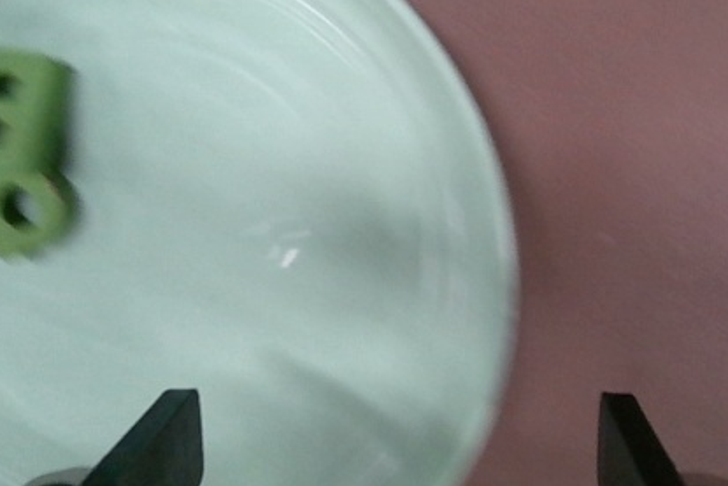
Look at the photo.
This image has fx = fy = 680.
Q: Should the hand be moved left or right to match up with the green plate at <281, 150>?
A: left
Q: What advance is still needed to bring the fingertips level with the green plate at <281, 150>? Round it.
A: 2 cm
